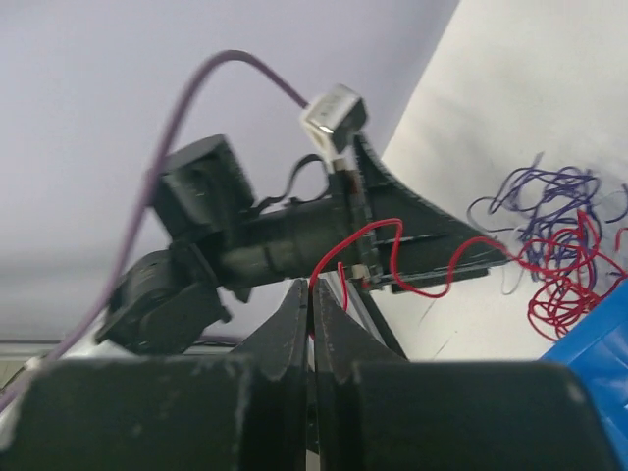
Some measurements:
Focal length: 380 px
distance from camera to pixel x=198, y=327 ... 28.2 cm
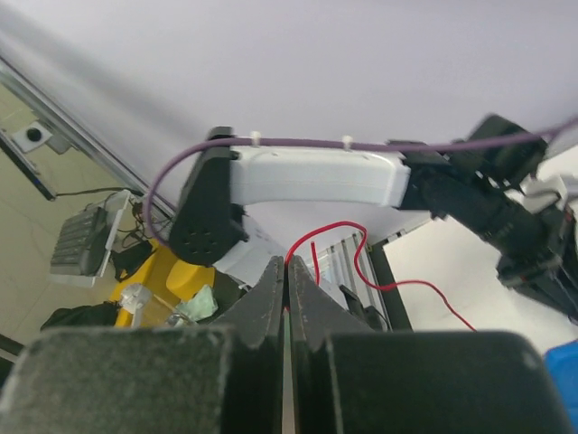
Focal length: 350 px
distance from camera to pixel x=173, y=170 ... 70.4 cm
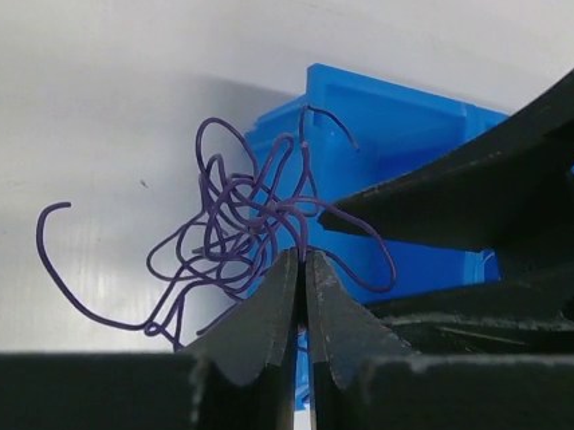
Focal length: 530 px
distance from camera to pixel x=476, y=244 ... 21.6 cm
